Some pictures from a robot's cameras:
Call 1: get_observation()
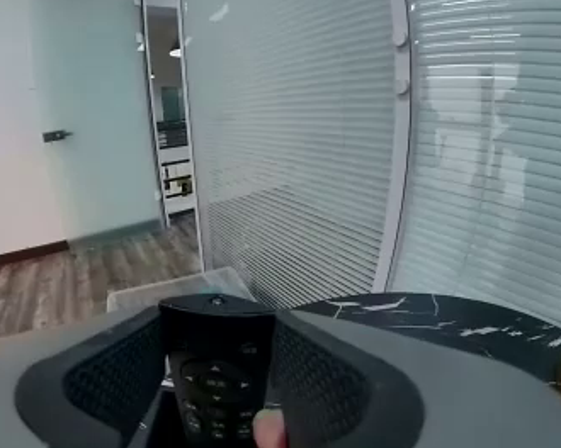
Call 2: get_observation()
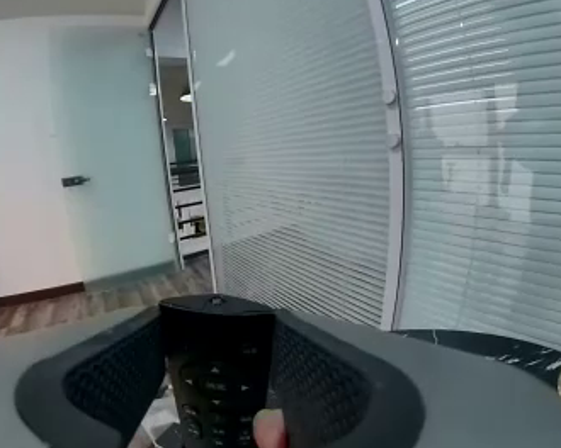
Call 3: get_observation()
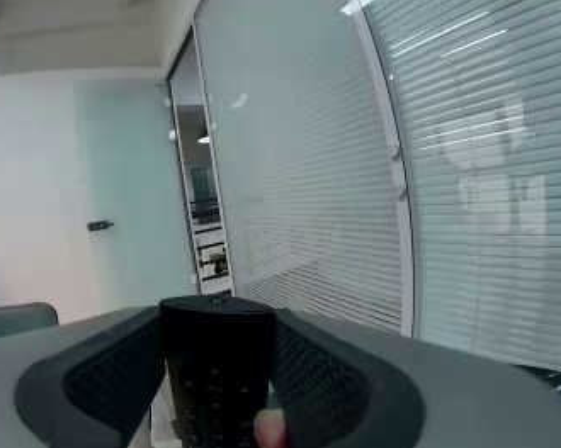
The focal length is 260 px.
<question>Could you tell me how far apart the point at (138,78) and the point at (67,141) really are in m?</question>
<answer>0.90</answer>
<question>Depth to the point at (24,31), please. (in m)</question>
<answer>1.20</answer>
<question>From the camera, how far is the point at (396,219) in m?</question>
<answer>0.66</answer>
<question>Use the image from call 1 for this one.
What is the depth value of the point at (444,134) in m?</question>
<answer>0.46</answer>
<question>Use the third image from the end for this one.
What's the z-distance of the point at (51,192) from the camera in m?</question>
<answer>1.50</answer>
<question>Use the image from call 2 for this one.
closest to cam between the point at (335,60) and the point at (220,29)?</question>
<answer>point at (335,60)</answer>
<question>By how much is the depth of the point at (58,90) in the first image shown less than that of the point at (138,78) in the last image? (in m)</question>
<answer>0.63</answer>
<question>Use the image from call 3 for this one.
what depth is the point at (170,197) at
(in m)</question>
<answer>2.18</answer>
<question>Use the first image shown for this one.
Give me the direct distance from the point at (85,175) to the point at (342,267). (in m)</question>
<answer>1.98</answer>
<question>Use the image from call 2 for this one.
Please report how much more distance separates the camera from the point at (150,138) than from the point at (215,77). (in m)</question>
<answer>0.89</answer>
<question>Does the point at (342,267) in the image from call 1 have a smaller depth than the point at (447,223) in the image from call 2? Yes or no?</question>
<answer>No</answer>
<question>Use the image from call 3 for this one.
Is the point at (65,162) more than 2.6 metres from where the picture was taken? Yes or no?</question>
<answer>No</answer>
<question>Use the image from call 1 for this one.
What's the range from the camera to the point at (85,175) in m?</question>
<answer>1.64</answer>
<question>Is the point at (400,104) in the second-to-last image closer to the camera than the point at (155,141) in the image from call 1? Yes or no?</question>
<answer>Yes</answer>
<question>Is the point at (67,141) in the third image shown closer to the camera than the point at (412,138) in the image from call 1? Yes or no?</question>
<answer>No</answer>
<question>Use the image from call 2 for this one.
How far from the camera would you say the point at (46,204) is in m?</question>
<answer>1.51</answer>
